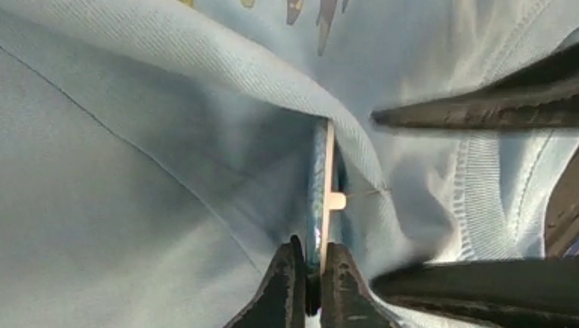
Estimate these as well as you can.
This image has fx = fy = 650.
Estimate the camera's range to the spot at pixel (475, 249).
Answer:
Its depth is about 8.3 inches.
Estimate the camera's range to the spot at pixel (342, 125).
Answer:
Its depth is about 5.7 inches.
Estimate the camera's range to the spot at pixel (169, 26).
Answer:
Its depth is about 4.9 inches.
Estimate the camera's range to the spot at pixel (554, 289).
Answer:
Its depth is about 5.4 inches.
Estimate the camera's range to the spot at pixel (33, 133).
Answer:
Its depth is about 5.0 inches.
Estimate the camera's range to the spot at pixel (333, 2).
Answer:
Its depth is about 6.9 inches.
